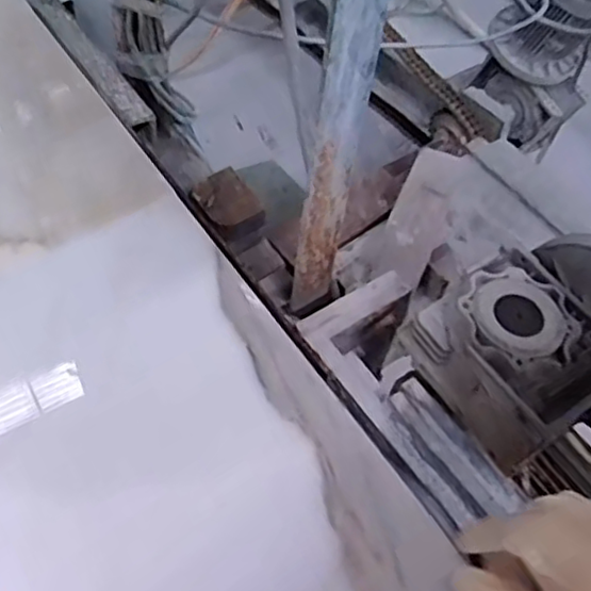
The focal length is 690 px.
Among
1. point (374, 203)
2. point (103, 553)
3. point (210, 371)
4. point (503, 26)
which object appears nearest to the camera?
point (103, 553)

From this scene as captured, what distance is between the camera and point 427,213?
0.92 metres

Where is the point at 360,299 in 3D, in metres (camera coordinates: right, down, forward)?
(0.066, 0.002, 0.735)

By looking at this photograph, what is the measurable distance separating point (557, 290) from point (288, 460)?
274 millimetres

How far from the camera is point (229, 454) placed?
1.889ft

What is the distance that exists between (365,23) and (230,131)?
1.48 metres

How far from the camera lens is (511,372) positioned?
0.57 metres

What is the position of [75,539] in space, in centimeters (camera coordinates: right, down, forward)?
(-16.6, 18.0, 53.1)

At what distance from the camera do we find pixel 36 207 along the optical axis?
687 millimetres

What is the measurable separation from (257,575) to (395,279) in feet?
1.11

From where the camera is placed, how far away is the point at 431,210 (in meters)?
0.92

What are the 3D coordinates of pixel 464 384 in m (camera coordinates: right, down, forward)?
(0.140, 0.072, 0.613)

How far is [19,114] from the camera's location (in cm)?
75.0

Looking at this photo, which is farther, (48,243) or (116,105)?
(116,105)

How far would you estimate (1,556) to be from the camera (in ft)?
1.70

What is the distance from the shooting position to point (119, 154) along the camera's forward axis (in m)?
0.73

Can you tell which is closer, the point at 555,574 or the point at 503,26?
the point at 555,574

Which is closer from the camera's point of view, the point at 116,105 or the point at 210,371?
the point at 210,371

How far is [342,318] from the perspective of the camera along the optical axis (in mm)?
719

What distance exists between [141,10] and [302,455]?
55.1 cm

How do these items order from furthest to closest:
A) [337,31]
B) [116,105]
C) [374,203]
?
[374,203] → [116,105] → [337,31]

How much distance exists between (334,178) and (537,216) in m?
0.68

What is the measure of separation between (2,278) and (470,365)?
432mm
